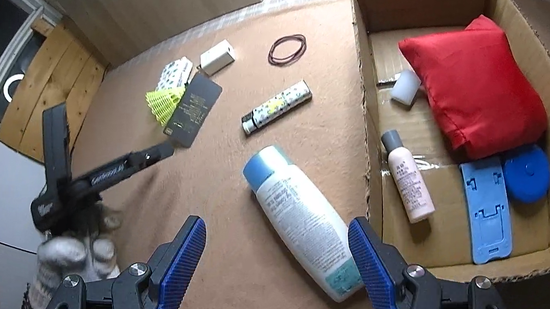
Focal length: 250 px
If you set the white lotion bottle at [305, 220] next to the small bottle at [404, 168] on a table, which would be smaller?
small bottle
To reach the white lotion bottle at [305, 220], does the red pouch need to go left or right, judging by the image?
left
The red pouch is the goal; which way does the cardboard box at [437, 13] move relative to the camera: farther or closer?
closer
State which way the cardboard box at [437, 13] must move sideways for it to be horizontally centred in the photo.
left
So in this shot, is the blue lid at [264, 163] right or left of the cardboard box at [437, 13]?
left
in the frame, does the small bottle at [404, 168] sit left or right of the white lotion bottle at [305, 220]?
right
in the photo, does the red pouch have to go down or up to get to the small bottle at [404, 168]?
down
